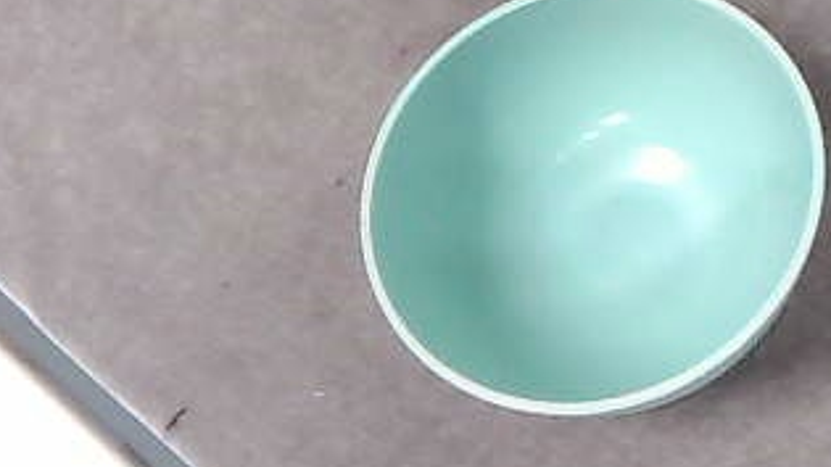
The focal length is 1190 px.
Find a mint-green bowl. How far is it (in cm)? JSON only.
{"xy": [597, 191], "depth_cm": 35.8}
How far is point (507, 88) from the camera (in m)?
0.349
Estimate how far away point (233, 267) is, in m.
0.391
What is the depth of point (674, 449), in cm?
33.0
